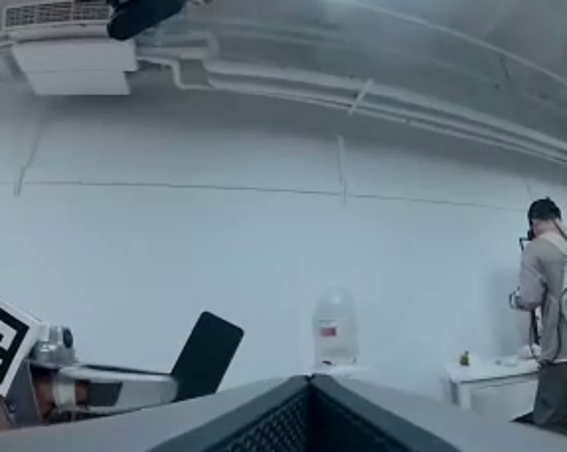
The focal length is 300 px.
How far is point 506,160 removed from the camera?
2.85 m

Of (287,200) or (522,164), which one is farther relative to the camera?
(522,164)

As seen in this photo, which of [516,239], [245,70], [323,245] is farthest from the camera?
[516,239]

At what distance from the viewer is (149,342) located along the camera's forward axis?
5.888 ft

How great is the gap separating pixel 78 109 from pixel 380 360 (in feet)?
10.35

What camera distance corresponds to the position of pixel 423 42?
2.45 meters

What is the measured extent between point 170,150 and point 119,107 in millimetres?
659

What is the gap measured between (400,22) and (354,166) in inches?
57.24

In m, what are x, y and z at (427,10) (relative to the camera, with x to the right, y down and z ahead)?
(1.283, -2.015, 2.216)

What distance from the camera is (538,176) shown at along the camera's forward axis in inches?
113.51

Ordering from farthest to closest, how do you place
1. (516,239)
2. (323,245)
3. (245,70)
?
1. (516,239)
2. (323,245)
3. (245,70)

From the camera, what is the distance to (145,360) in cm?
175.5

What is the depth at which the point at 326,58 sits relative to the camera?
8.147 ft

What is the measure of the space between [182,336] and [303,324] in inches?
31.59

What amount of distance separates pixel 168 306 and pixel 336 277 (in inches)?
46.36

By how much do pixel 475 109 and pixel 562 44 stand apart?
1665 millimetres

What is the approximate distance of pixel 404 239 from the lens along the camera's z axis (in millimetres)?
2304

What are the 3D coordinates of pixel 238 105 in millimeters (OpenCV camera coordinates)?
(-402, -1035, 2475)

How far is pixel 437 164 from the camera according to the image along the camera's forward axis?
262.7 cm

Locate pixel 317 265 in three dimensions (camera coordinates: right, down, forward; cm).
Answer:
(24.0, 28.7, 212.9)

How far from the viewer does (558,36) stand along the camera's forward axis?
6.790ft

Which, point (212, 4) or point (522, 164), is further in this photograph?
point (522, 164)

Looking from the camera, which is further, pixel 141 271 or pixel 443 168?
pixel 443 168
